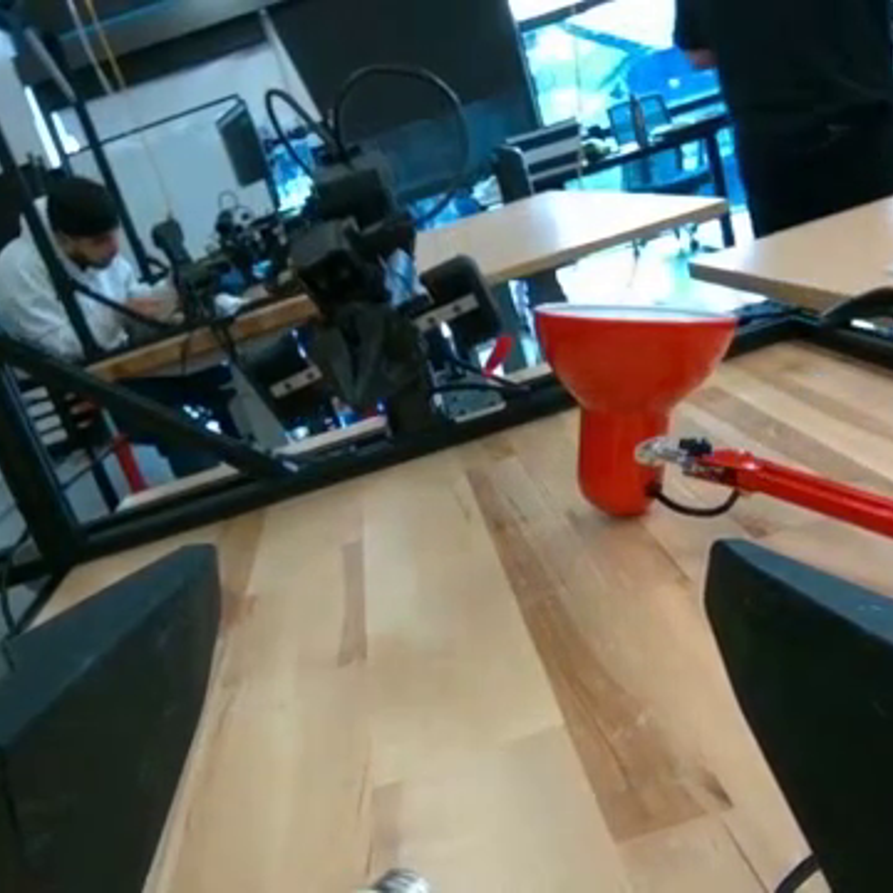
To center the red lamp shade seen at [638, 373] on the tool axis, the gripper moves 113 millimetres to the right and 65 millimetres down.
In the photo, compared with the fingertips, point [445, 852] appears lower.
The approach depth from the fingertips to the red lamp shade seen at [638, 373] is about 351 millimetres.
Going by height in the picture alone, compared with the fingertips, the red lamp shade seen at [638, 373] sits higher.
